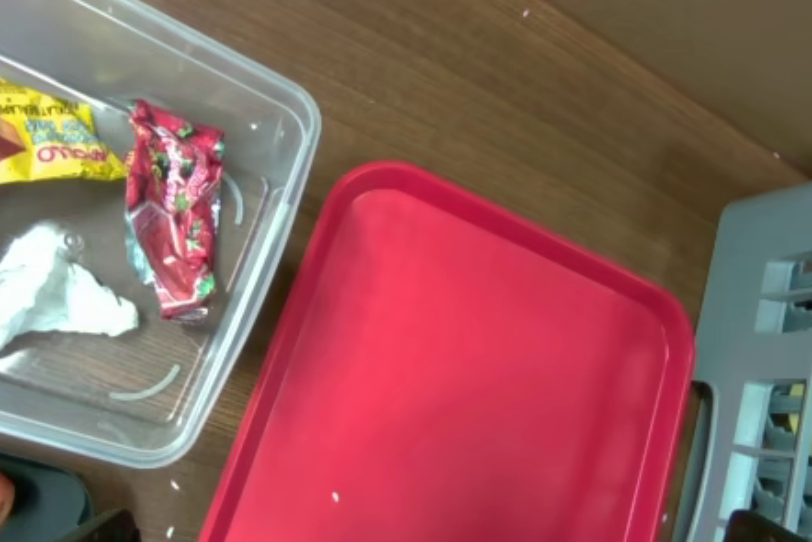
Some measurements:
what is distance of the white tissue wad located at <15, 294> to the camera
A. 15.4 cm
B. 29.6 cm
B
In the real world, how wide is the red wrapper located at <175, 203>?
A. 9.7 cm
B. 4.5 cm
B
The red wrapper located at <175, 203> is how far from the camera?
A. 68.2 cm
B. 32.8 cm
B
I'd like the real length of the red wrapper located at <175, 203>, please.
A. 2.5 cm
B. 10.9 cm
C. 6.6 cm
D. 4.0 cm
B
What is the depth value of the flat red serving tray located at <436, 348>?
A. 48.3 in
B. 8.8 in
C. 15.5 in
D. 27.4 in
C
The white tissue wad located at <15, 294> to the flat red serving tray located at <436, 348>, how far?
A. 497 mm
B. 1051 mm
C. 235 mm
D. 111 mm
C
